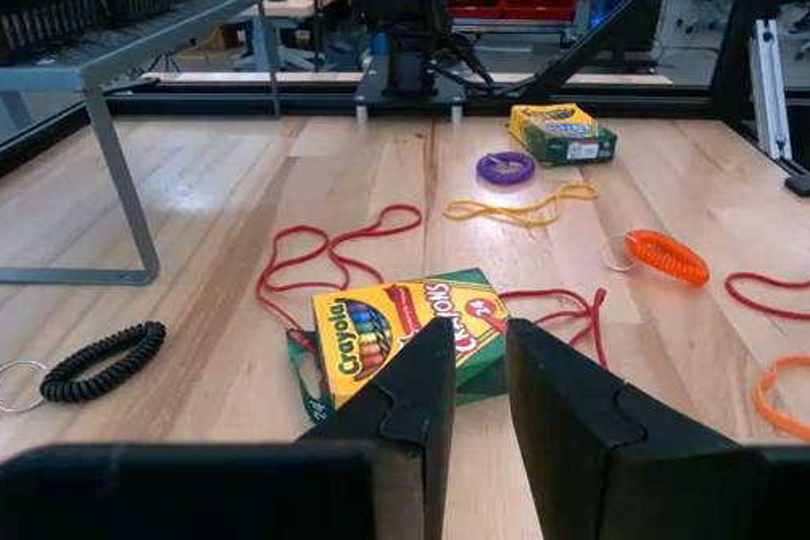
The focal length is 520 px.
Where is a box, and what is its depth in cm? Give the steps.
Location: (564, 137)
Edge pixels: (514, 136), (612, 132)
Size in the image = √((612 - 514)² + (136 - 132)²) = 98 px
Actual size ≈ 9.6 cm
Distance from the camera = focal length · actual size / size in the image = 520 · 9.6 / 98 = 50.9 cm
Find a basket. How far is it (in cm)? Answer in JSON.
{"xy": [2, 8], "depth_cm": 24.7}
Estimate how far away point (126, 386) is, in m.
0.264
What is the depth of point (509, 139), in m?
0.541
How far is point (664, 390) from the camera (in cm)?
26.3
